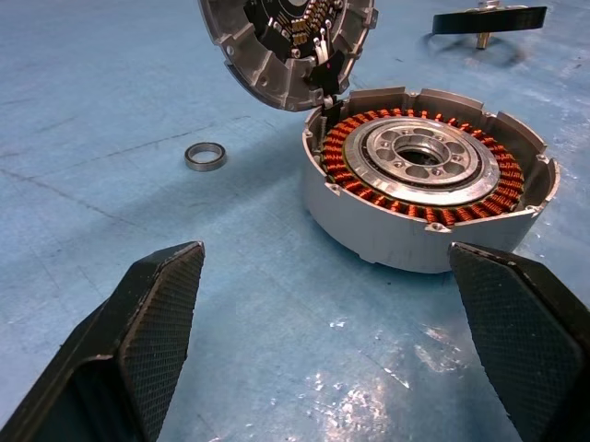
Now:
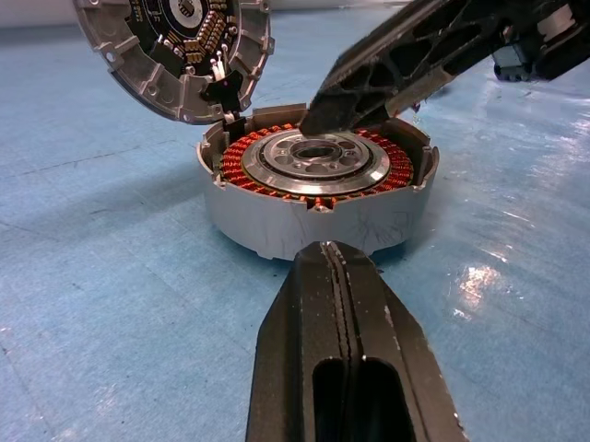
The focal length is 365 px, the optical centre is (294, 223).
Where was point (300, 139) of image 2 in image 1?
[404, 133]
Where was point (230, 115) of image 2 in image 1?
[329, 99]
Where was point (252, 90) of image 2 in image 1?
[350, 70]
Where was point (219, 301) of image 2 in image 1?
[343, 311]
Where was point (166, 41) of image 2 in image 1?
[275, 24]
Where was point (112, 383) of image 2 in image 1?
[265, 398]
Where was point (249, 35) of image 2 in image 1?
[353, 8]
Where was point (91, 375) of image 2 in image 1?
[242, 389]
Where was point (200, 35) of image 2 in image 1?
[307, 13]
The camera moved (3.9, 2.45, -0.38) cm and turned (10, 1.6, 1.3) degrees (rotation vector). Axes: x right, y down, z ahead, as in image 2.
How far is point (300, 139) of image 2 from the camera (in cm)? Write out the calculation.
Same point in image 1: (404, 133)
Lens distortion: small
With the camera's turn undone = (404, 133) rotated by (-10, -1.6, -1.3) degrees = (389, 197)
Shift in x = 389 - 300 = 89 px
Pixels from centre = 389 - 294 = 95 px
Depth = (focal length · move right - pixels from centre · move ahead) / shift = (365 · 3.9 - 95 · (-0.38)) / 89 = (1423.5 - (-36.1)) / 89 = 1459.6 / 89 = 16.4 cm
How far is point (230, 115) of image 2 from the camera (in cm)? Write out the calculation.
Same point in image 1: (329, 99)
Lens distortion: small
With the camera's turn undone = (329, 99) rotated by (-10, -1.6, -1.3) degrees = (315, 166)
Shift in x = 315 - 230 = 85 px
Pixels from centre = 315 - 294 = 21 px
Depth = (focal length · move right - pixels from centre · move ahead) / shift = (365 · 3.9 - 21 · (-0.38)) / 85 = (1423.5 - (-7.98)) / 85 = 1431.48 / 85 = 16.8 cm
